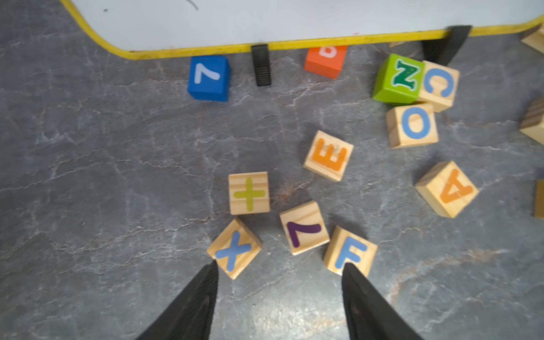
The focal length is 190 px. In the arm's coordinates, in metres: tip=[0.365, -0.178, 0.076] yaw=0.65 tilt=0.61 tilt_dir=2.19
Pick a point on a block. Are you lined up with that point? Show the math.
Block: pixel (447, 189)
Going straight down, the gripper lands at: (272, 244)
Offset right in the picture ≈ 0.134 m
Offset up in the picture ≈ 0.041 m
Picture right, in the arm's axes = (cos(yaw), sin(yaw)) = (cos(0.65), sin(0.65)) = (0.796, 0.605)
Picture up, in the arm's axes = (-sin(yaw), cos(yaw)) = (-0.605, 0.796)
Move = offset right × picture right + offset up × picture up = 0.134 × (0.796, 0.605) + 0.041 × (-0.605, 0.796) = (0.082, 0.114) m
New position = tip + move = (0.365, -0.178) + (0.082, 0.114) = (0.447, -0.064) m
Distance to move = √(0.082² + 0.114²) = 0.140 m
Lined up (within 0.02 m)? 0.140 ≥ 0.02, so no
